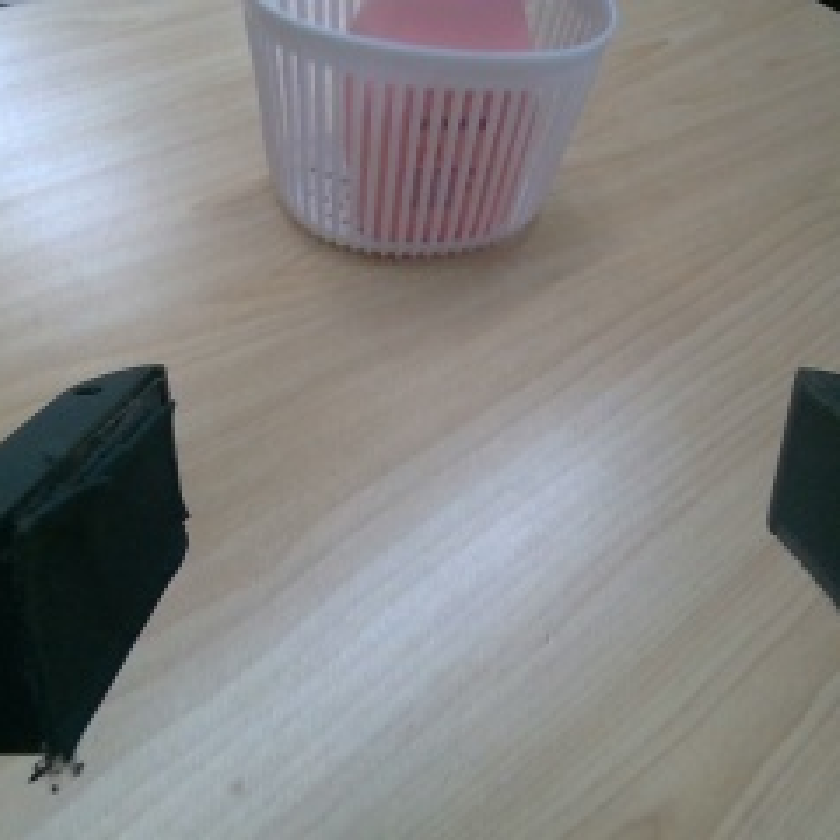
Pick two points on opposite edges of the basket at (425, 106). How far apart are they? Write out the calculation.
Actual size ≈ 12.1 cm
Edge pixels: (264, 129), (572, 129)
Apparent size = 572 - 264 = 308 px
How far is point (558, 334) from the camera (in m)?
0.31
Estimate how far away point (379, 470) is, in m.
0.26
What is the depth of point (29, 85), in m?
0.38
